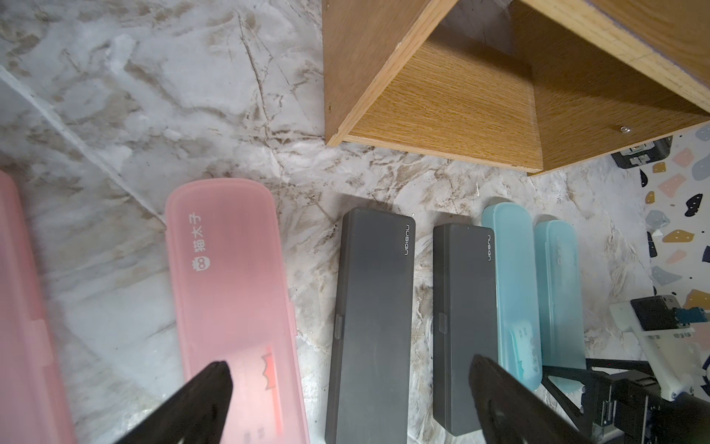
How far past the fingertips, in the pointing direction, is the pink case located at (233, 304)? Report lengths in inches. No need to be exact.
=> 3in ahead.
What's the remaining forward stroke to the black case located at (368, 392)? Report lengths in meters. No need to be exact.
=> The black case located at (368, 392) is 0.06m ahead.
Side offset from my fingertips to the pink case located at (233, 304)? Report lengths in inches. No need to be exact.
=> 3in to the left.
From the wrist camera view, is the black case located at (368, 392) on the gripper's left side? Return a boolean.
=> False
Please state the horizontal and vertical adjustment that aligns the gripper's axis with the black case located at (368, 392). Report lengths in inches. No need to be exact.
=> Shift 1in to the right and 5in down.
